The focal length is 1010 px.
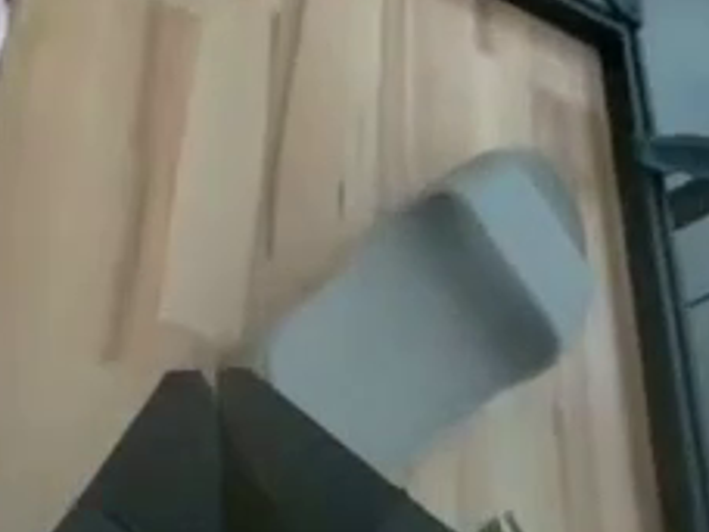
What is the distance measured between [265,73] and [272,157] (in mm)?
52

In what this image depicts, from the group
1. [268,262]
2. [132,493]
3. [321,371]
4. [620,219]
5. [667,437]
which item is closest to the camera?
[132,493]

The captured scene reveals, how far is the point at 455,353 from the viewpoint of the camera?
19.11 inches

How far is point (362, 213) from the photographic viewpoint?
532 mm

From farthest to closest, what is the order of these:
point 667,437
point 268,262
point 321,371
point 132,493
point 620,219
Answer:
point 620,219
point 667,437
point 268,262
point 321,371
point 132,493

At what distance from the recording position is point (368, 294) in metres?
0.472

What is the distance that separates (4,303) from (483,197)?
22.8 cm

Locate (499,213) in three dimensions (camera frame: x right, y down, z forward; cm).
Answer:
(6.4, -2.5, 49.6)

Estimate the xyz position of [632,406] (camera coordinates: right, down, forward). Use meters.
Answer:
(0.144, 0.075, 0.592)

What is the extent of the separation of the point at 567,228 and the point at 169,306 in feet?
0.751

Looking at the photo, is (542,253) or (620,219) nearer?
(542,253)

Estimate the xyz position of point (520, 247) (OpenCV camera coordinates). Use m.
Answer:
(0.073, -0.009, 0.495)

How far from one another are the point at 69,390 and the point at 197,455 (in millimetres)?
326

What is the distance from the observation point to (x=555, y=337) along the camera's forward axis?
18.99 inches

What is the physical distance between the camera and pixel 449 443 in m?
0.502

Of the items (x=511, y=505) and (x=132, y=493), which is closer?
(x=132, y=493)

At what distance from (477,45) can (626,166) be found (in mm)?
120

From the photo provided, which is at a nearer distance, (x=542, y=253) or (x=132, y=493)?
(x=132, y=493)

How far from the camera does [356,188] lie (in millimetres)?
537

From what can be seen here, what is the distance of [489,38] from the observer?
2.182 feet

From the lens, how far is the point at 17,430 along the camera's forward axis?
0.369 metres

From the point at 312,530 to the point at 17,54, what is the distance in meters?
0.414

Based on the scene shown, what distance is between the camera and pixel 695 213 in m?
0.730
